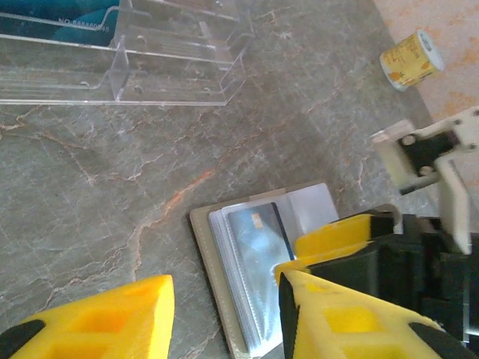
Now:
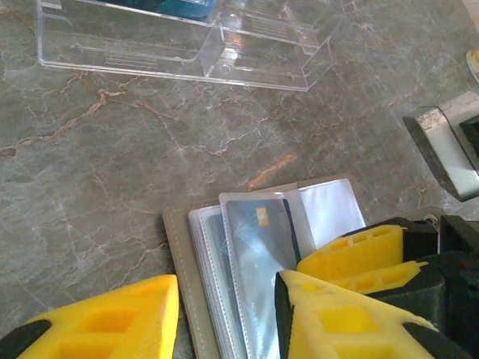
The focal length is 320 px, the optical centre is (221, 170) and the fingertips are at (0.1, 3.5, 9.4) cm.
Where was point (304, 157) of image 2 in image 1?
[223, 172]
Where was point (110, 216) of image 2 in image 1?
[11, 259]
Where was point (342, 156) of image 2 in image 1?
[262, 166]
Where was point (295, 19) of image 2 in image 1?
[208, 36]
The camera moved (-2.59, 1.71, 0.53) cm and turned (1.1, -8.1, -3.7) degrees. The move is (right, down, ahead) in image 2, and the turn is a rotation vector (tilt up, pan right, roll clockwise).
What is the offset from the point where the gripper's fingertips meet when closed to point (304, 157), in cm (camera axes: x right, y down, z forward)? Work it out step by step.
In image 1: (223, 172)
Lens distortion: small
Without the rotation = (223, 172) rotated by (-1.1, 8.1, 3.7) degrees = (268, 180)
Parallax in x = 268 - 304 = -36 px
Pixels from centre = 268 - 221 = 47 px
Depth = (focal length * move right - pixels from centre * move ahead) / parallax = (320 * (-2.59) - 47 * 0.53) / (-36) = (-828.8 - 24.91) / (-36) = -853.71 / (-36) = 23.7 cm
Right of the camera = (x - centre x) * depth / focal length = (304 - 221) * 23.7 / 320 = 6.1 cm
Down from the camera = (y - centre y) * depth / focal length = (157 - 170) * 23.7 / 320 = -1.0 cm
From the fingertips = (right, down, depth) - fingertips = (6.1, -1.0, 23.7) - (0.1, 3.5, 9.4) = (6.0, -4.5, 14.3) cm
Is that point where the fingertips would close? no
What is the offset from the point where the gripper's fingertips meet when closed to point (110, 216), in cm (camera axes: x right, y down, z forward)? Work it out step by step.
In image 1: (11, 259)
Lens distortion: small
Without the rotation = (11, 259) rotated by (-1.1, 8.1, 3.7) degrees = (65, 247)
Parallax in x = 65 - 110 = -45 px
Pixels from centre = 65 - 221 = -156 px
Depth = (focal length * move right - pixels from centre * move ahead) / parallax = (320 * (-2.59) - (-156) * 0.53) / (-45) = (-828.8 - (-82.68)) / (-45) = -746.12 / (-45) = 16.6 cm
Right of the camera = (x - centre x) * depth / focal length = (110 - 221) * 16.6 / 320 = -5.8 cm
Down from the camera = (y - centre y) * depth / focal length = (216 - 170) * 16.6 / 320 = 2.4 cm
From the fingertips = (right, down, depth) - fingertips = (-5.8, 2.4, 16.6) - (0.1, 3.5, 9.4) = (-5.9, -1.1, 7.2) cm
Is that point where the fingertips would close? no
